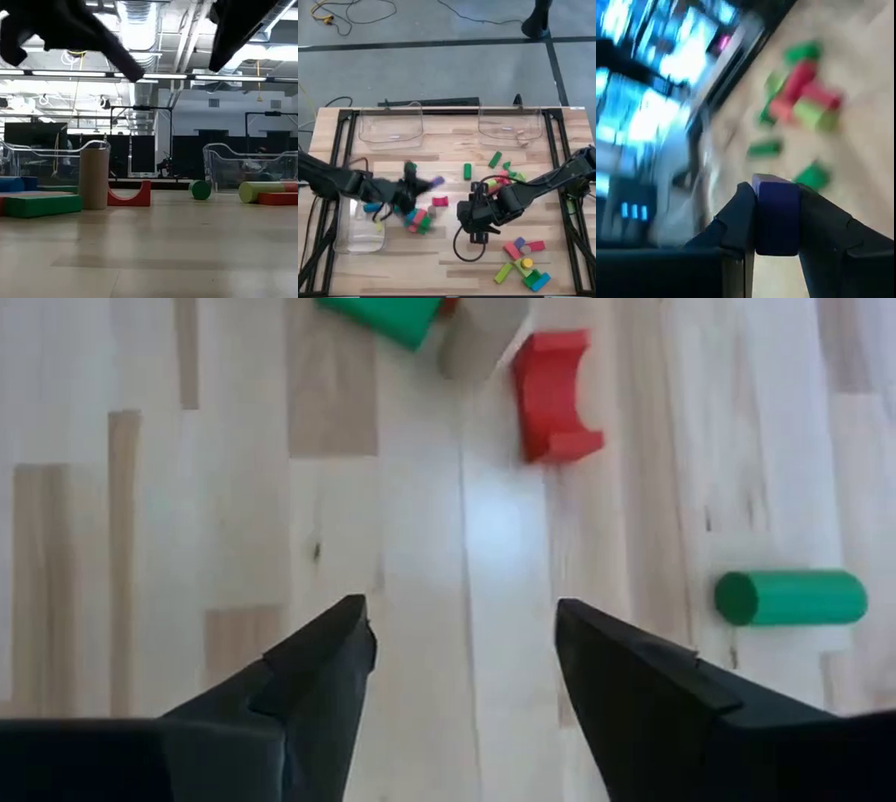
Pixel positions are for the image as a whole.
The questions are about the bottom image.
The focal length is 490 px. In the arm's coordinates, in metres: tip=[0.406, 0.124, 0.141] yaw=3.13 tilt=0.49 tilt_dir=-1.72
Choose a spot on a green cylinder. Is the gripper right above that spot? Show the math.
Green cylinder: pixel (790, 598)
Going straight down, the gripper lands at: (420, 604)
Offset right in the picture ≈ 0.185 m
Offset up in the picture ≈ 0.004 m
Picture right, in the arm's axes = (cos(yaw), sin(yaw)) = (cos(3.13), sin(3.13)) = (-1.000, 0.012)
Picture up, in the arm's axes = (-sin(yaw), cos(yaw)) = (-0.012, -1.000)
Move = offset right × picture right + offset up × picture up = 0.185 × (-1.000, 0.012) + 0.004 × (-0.012, -1.000) = (-0.185, -0.002) m
Target = tip + move = (0.406, 0.124) + (-0.185, -0.002) = (0.221, 0.122) m
Length of the move = √((-0.185)² + (-0.002)²) = 0.185 m
Lined up (within 0.02 m)? 0.185 ≥ 0.02, so no
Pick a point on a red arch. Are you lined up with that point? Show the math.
Red arch: pixel (556, 395)
Going straight down, the gripper lands at: (420, 604)
Offset right in the picture ≈ 0.070 m
Offset up in the picture ≈ 0.109 m
Picture right, in the arm's axes = (cos(yaw), sin(yaw)) = (cos(3.13), sin(3.13)) = (-1.000, 0.012)
Picture up, in the arm's axes = (-sin(yaw), cos(yaw)) = (-0.012, -1.000)
Move = offset right × picture right + offset up × picture up = 0.070 × (-1.000, 0.012) + 0.109 × (-0.012, -1.000) = (-0.071, -0.108) m
Target = tip + move = (0.406, 0.124) + (-0.071, -0.108) = (0.335, 0.016) m
Length of the move = √((-0.071)² + (-0.108)²) = 0.129 m
Lined up (within 0.02 m)? 0.129 ≥ 0.02, so no
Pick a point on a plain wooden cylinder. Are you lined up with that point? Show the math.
Plain wooden cylinder: pixel (487, 320)
Going straight down, the gripper lands at: (420, 604)
Offset right in the picture ≈ 0.023 m
Offset up in the picture ≈ 0.118 m
Picture right, in the arm's axes = (cos(yaw), sin(yaw)) = (cos(3.13), sin(3.13)) = (-1.000, 0.012)
Picture up, in the arm's axes = (-sin(yaw), cos(yaw)) = (-0.012, -1.000)
Move = offset right × picture right + offset up × picture up = 0.023 × (-1.000, 0.012) + 0.118 × (-0.012, -1.000) = (-0.024, -0.118) m
Target = tip + move = (0.406, 0.124) + (-0.024, -0.118) = (0.382, 0.006) m
Length of the move = √((-0.024)² + (-0.118)²) = 0.120 m
Lined up (within 0.02 m)? 0.120 ≥ 0.02, so no
